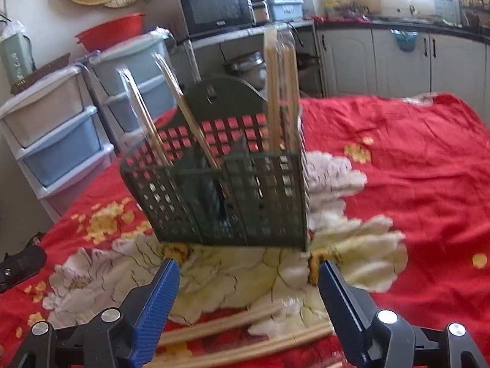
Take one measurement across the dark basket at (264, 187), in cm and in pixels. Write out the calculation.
Actual span ≈ 17.1 cm
Opposite edges: (211, 245), (221, 76)
Span in the image = √((221 - 211)² + (245 - 76)²) = 169 px
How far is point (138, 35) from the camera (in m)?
0.817
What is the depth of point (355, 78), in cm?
165.1
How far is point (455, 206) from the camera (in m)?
0.219
